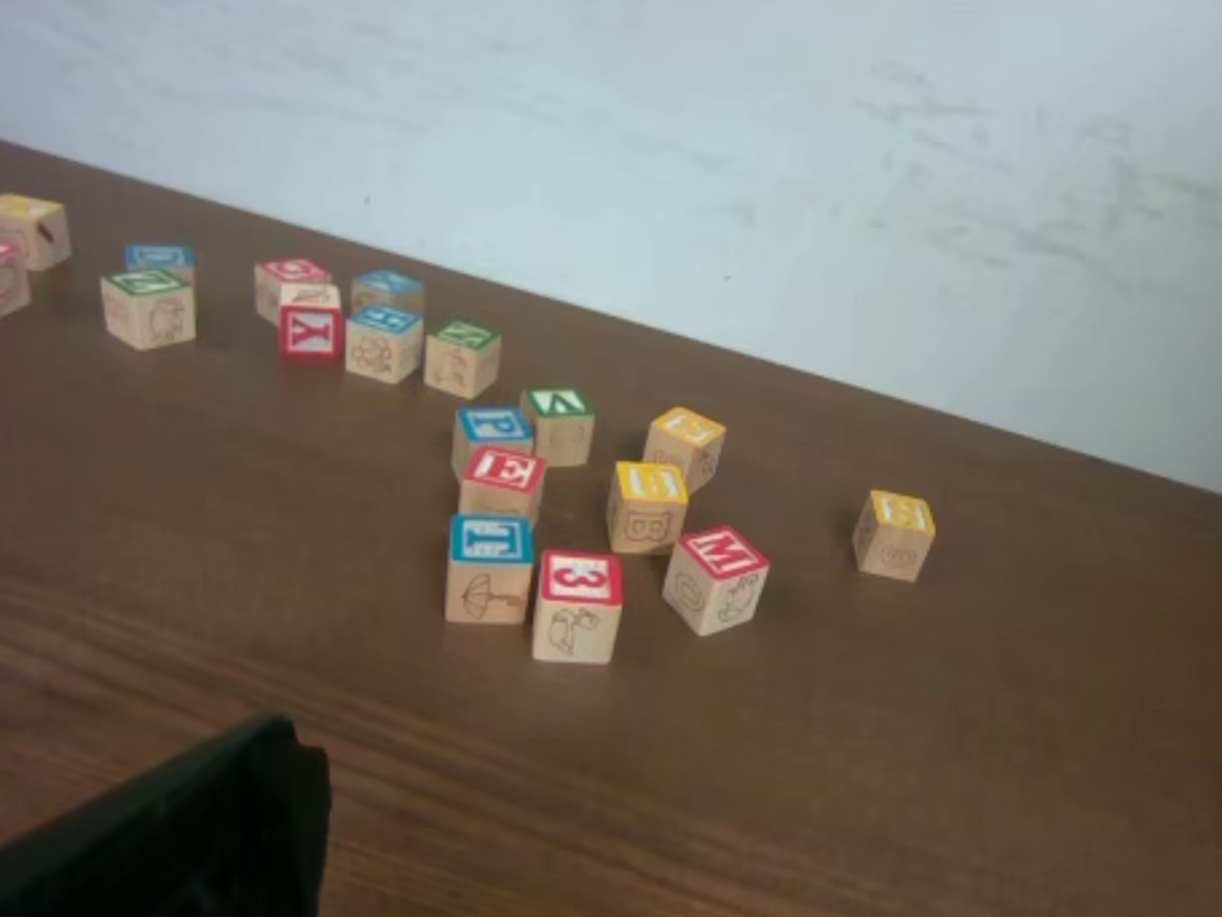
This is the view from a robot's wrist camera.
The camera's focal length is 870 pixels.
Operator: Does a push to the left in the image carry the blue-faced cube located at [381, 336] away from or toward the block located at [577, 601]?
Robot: away from
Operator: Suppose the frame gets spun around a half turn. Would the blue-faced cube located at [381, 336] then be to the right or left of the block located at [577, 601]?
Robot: right
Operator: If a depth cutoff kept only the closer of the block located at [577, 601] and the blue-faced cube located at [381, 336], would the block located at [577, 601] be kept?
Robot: yes
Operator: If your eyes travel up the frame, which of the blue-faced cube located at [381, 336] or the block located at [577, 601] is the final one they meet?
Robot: the blue-faced cube
